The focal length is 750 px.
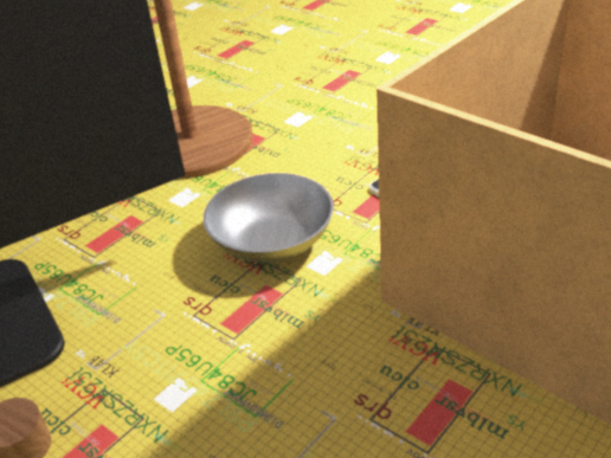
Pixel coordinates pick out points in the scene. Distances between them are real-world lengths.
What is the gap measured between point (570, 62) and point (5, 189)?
0.562 meters

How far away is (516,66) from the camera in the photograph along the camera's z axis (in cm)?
70.9

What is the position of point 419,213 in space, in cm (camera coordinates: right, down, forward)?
(9.1, -1.2, 60.1)

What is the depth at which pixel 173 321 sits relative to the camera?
0.701 meters

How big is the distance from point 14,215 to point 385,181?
329mm

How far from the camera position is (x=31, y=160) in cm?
64.9

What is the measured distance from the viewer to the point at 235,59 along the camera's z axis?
3.706ft

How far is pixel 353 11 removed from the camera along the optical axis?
4.052 ft

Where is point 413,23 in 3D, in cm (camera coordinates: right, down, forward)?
(16.9, -32.1, 117.9)

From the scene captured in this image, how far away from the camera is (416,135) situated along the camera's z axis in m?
0.560

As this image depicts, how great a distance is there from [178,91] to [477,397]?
19.88 inches

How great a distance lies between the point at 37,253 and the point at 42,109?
21.9 centimetres

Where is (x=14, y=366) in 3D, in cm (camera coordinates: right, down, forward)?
(-25.6, 12.1, 65.8)

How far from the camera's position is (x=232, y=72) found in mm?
1096

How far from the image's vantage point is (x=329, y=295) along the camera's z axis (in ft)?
2.334

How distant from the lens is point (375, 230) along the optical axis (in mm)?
783

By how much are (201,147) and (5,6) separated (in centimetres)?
36.1
